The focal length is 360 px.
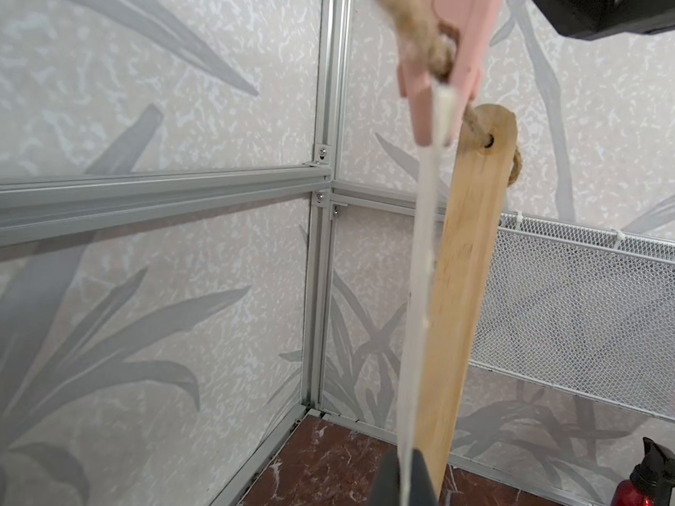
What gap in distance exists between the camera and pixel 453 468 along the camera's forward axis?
53.8cm

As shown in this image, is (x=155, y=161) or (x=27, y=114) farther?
(x=155, y=161)

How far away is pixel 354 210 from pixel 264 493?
40.2 cm

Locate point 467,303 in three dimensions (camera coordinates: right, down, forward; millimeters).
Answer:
(69, 25, 180)

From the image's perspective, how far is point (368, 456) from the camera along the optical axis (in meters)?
0.559

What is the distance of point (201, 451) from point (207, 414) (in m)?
0.045

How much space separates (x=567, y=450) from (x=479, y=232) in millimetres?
575

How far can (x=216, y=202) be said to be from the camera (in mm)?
383

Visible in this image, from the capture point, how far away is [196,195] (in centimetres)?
36.5

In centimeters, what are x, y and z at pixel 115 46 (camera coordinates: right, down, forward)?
(-16.0, -14.4, 30.8)

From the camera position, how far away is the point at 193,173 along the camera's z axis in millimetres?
381

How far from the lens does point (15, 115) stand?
0.867 feet

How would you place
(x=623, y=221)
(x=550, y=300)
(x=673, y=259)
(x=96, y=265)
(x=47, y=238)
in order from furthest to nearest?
(x=550, y=300) → (x=623, y=221) → (x=673, y=259) → (x=96, y=265) → (x=47, y=238)

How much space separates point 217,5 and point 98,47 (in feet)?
0.428

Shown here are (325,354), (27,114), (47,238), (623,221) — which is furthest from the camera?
(325,354)

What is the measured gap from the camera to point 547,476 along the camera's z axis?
1.831 ft

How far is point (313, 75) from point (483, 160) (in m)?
0.434

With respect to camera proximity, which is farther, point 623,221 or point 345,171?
point 345,171

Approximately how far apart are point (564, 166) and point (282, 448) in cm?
57.1

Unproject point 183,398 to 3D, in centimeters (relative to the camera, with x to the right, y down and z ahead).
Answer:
(-16.7, 15.4, 44.0)

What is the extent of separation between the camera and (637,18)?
0.130 meters

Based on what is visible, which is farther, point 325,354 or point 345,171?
point 325,354

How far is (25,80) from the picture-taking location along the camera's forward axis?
266mm
